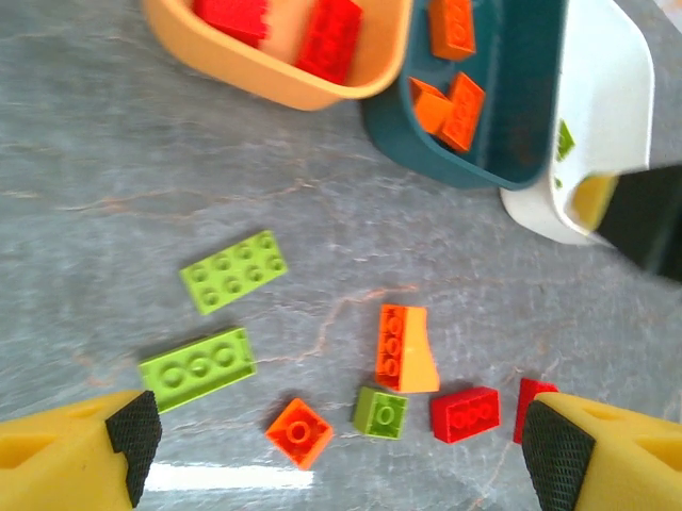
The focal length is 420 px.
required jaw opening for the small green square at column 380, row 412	3.9 centimeters.
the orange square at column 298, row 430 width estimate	3.7 centimeters.
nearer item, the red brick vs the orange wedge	The orange wedge.
